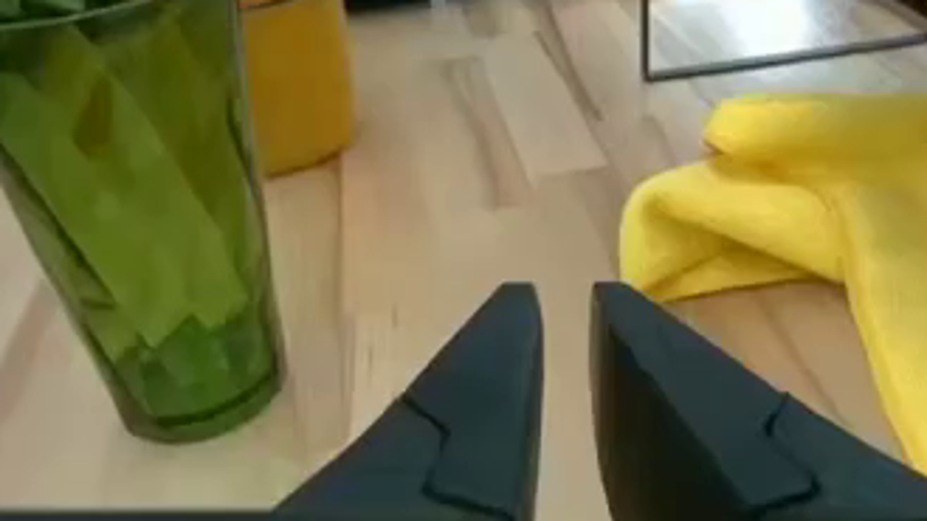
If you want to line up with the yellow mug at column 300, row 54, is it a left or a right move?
left

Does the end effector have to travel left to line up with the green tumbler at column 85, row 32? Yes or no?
Yes

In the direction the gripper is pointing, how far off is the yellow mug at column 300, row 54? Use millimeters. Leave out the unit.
351

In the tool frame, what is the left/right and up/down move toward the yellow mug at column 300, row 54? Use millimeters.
left 106, down 55

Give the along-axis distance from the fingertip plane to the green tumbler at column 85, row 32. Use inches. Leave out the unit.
5.4

